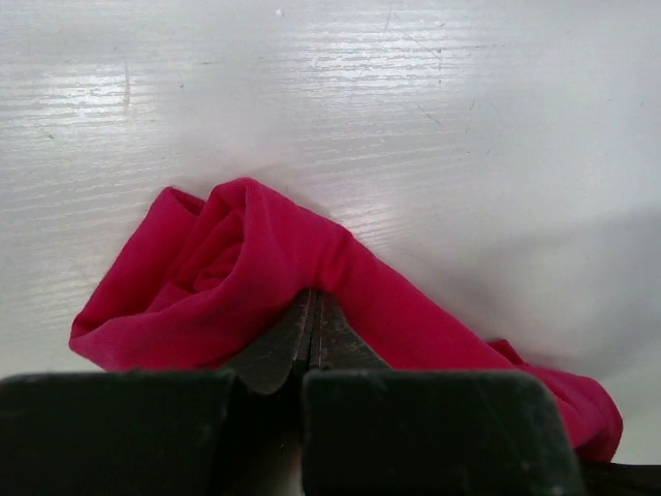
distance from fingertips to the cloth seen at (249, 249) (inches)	1.3
